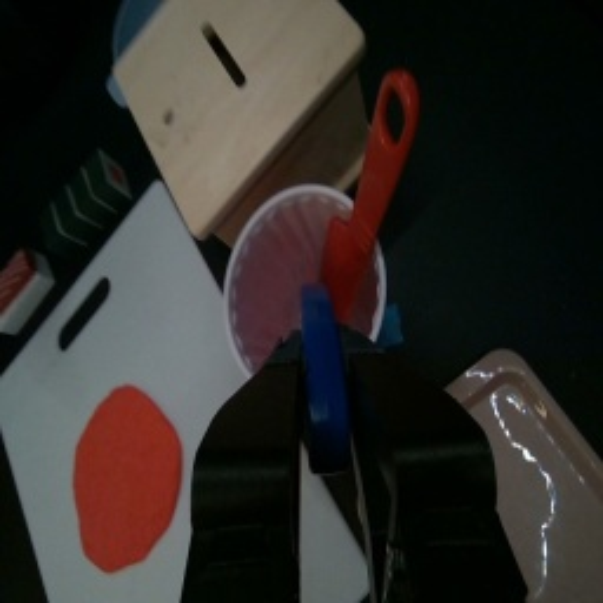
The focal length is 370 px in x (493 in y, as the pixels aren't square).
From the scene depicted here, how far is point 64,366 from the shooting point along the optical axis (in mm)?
393

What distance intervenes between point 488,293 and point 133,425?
0.327m

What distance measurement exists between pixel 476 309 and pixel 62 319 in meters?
0.419

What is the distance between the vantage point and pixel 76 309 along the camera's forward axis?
40.2 centimetres

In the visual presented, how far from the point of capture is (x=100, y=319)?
1.278ft

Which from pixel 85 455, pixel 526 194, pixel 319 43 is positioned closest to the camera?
pixel 319 43

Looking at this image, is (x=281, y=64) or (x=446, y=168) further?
(x=446, y=168)

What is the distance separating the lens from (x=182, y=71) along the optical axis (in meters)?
0.265

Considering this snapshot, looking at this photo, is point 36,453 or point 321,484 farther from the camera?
point 36,453

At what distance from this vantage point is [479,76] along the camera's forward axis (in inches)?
12.54

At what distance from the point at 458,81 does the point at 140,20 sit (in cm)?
34.1

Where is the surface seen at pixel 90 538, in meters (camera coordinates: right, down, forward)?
(-0.201, 0.169, 0.346)

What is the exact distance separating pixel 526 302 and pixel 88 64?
532 mm

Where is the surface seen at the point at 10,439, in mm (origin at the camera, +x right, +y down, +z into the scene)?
(-319, 114, 398)

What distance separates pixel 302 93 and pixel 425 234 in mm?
139

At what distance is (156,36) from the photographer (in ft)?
0.913

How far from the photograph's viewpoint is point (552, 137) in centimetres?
29.1

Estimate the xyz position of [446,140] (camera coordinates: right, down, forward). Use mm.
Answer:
(123, -103, 317)

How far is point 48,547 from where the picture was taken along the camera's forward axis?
361 mm

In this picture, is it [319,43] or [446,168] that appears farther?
[446,168]

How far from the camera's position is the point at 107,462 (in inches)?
13.91

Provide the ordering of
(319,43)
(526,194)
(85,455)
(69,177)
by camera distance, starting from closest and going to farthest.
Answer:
(319,43) < (526,194) < (85,455) < (69,177)

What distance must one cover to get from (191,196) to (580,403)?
287mm
